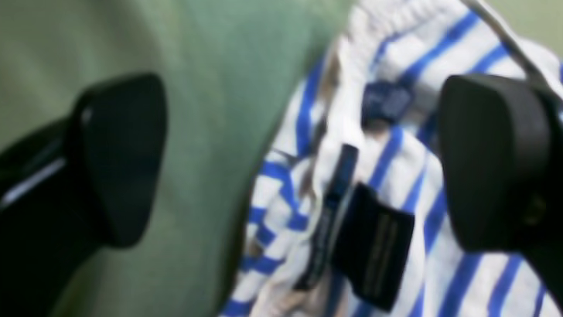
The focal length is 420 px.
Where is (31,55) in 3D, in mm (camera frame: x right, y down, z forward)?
(-97, -40, 166)

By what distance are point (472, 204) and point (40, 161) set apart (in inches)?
3.12

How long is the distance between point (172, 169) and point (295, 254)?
0.202 ft

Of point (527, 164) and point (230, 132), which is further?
point (230, 132)

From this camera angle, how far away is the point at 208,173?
0.182 meters

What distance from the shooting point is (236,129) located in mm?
186

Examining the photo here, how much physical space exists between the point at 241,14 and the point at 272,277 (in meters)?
0.116

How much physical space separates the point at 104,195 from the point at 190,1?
5.14 inches

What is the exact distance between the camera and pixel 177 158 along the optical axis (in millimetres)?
178

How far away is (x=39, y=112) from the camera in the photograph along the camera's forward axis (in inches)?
6.50

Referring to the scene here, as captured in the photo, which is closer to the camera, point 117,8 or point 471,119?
point 471,119

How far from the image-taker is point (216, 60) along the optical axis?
0.611 ft

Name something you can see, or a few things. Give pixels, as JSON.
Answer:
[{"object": "dark tag", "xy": [373, 245]}]

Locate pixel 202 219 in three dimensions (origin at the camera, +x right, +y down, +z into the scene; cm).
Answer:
(-3.3, 2.5, 18.0)

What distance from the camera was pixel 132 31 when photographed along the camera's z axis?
0.177 metres

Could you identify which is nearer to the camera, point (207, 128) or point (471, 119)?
point (471, 119)

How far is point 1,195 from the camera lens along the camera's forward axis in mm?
64

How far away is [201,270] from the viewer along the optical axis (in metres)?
0.178
